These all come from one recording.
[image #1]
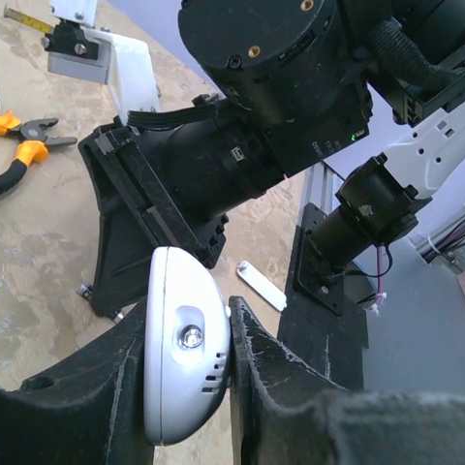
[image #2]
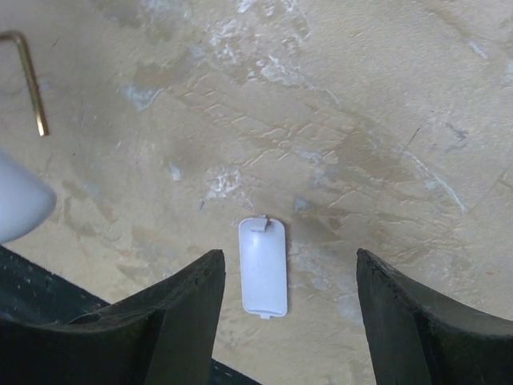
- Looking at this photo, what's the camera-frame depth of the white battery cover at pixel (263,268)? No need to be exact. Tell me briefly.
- It's about 204 mm away.
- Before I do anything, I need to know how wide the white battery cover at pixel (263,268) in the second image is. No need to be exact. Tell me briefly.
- roughly 28 mm
